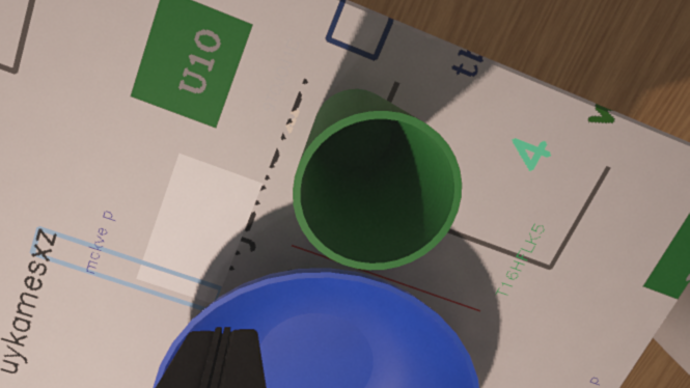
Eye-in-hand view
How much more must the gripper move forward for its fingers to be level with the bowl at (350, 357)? Roughly 6.9 in ahead of the tips.
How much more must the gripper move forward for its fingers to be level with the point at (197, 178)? Roughly 7.0 in ahead of the tips.
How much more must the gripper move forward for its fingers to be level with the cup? Roughly 5.9 in ahead of the tips.
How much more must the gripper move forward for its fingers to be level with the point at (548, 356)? Roughly 7.1 in ahead of the tips.
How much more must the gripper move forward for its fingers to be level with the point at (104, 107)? Roughly 7.0 in ahead of the tips.
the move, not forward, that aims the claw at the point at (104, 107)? About 3.5 in left and 0.9 in up.
